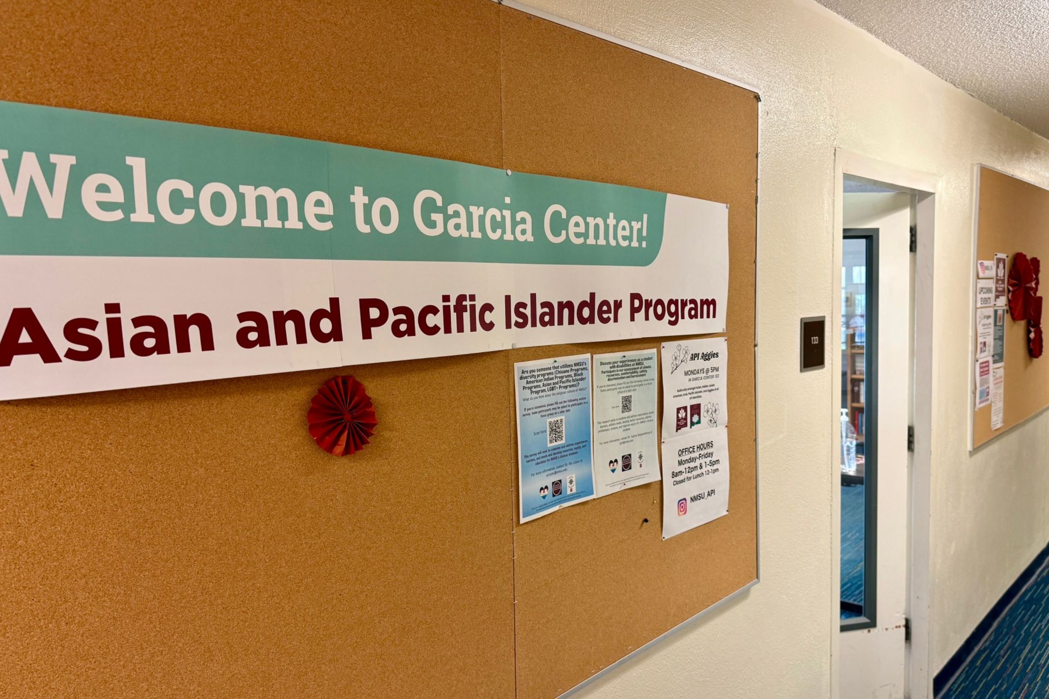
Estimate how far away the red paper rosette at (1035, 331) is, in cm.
343.8
